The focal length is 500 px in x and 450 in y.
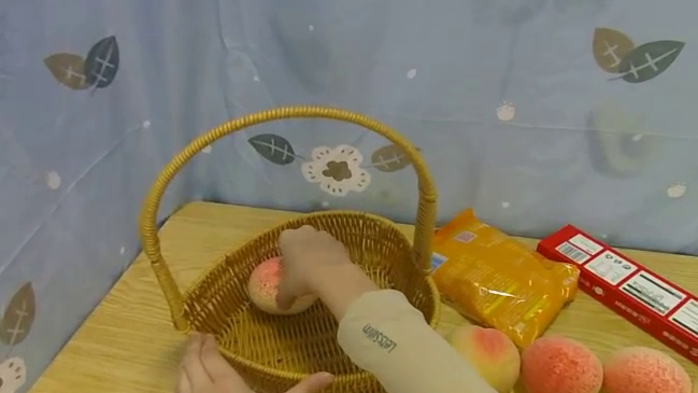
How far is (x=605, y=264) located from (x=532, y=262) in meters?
0.092

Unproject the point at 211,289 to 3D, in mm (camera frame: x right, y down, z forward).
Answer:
(-146, 109, 538)

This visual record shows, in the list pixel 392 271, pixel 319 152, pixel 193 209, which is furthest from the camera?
pixel 193 209

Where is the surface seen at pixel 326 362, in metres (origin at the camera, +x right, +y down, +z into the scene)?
(-0.025, 0.196, 0.519)

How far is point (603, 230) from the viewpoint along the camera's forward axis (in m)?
0.648

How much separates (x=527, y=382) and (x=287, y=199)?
0.439 meters

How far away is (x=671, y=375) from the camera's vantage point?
40.0cm

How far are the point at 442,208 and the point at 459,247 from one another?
89mm

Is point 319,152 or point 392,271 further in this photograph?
point 319,152

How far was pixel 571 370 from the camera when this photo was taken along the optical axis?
1.364 feet

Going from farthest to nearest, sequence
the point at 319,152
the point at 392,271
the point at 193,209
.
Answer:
the point at 193,209 > the point at 319,152 > the point at 392,271

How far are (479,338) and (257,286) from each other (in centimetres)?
23.9

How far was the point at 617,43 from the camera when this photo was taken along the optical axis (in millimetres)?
515

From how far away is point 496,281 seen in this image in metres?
0.553

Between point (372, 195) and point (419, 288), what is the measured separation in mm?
222

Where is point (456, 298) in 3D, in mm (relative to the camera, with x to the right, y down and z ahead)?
(125, 130, 565)

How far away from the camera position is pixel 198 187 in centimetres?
76.7

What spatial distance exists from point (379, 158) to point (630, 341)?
390mm

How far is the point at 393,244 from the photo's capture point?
23.32 inches

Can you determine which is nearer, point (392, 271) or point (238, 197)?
point (392, 271)

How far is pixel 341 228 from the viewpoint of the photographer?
61.6cm

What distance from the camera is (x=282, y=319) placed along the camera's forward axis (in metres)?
0.584

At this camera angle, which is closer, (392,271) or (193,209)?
(392,271)
